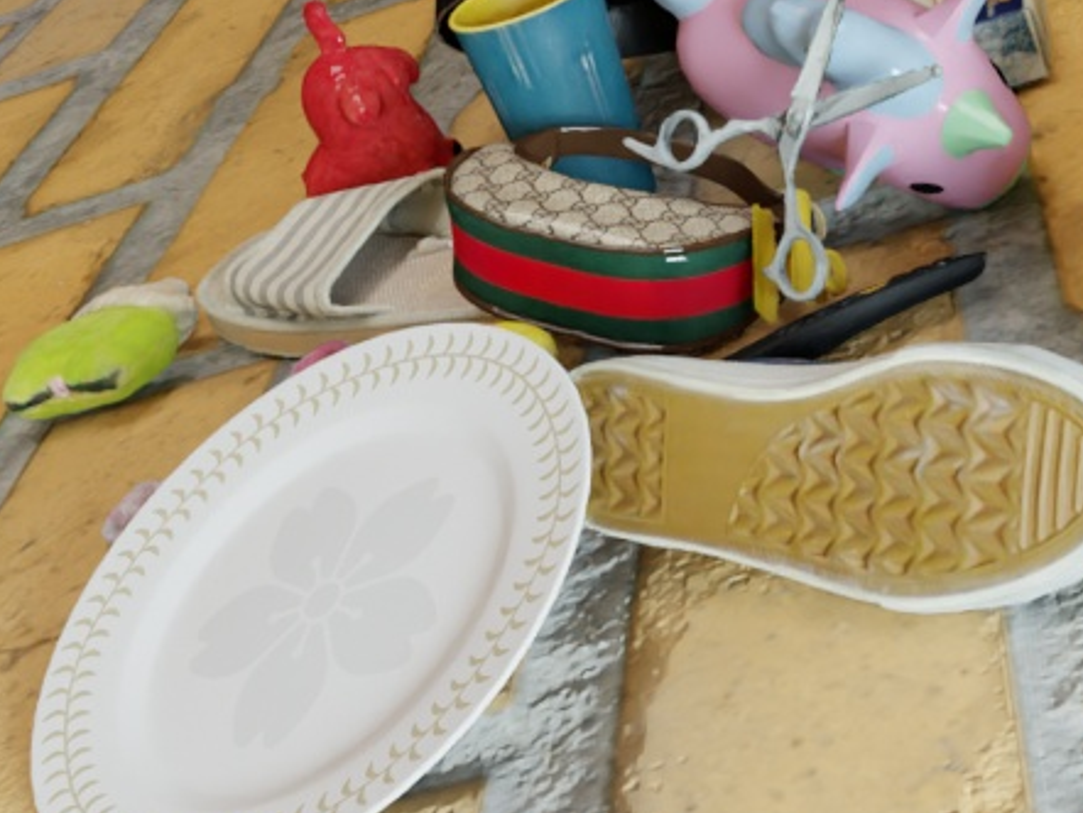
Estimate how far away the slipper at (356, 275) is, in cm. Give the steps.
Edge pixels: (195, 298), (450, 242)
True size across the view ≈ 12.9 cm
Apparent size = sqrt((450 - 195)^2 + (298 - 242)^2) = 261 px
Focal length ≈ 2250 px
Distance from the camera = focal length * true size / apparent size = 2250 * 12.9 / 261 = 111.2 cm
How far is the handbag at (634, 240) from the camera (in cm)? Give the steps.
Edge pixels: (447, 202), (767, 282)
True size across the view ≈ 14.7 cm
Apparent size = sqrt((767 - 447)^2 + (282 - 202)^2) = 330 px
Distance from the camera = focal length * true size / apparent size = 2250 * 14.7 / 330 = 100.2 cm
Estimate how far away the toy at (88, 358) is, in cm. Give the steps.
Edge pixels: (8, 412), (190, 289)
True size across the view ≈ 11.4 cm
Apparent size = sqrt((190 - 8)^2 + (412 - 289)^2) = 220 px
Distance from the camera = focal length * true size / apparent size = 2250 * 11.4 / 220 = 116.6 cm
